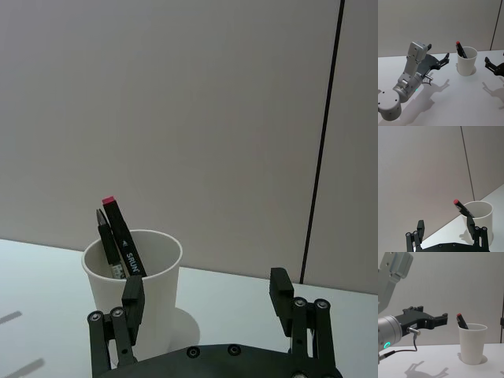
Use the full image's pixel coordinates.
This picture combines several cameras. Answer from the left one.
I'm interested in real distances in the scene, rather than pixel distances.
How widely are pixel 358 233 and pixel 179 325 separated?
255mm

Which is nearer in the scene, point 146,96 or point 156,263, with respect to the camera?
point 156,263

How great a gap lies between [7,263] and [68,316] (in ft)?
0.588

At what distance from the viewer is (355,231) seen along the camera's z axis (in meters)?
0.392

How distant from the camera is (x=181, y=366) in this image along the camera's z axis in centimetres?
9.5

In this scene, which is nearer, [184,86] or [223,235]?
[184,86]

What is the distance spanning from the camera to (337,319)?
37.7cm

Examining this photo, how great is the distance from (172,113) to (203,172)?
0.287ft

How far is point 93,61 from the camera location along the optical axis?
0.403 m

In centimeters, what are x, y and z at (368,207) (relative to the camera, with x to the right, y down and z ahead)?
(22.5, 2.3, 37.7)

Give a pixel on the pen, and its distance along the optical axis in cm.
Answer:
[125,246], 31.3 cm

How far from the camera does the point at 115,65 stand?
1.303ft

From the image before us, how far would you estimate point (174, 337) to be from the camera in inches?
13.98

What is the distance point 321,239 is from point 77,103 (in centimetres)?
37.9

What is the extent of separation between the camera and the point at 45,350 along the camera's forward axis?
1.106 ft

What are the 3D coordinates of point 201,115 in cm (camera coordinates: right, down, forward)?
(1.7, -9.2, 39.2)

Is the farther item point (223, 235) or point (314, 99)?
point (223, 235)

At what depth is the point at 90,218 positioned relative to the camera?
497 millimetres
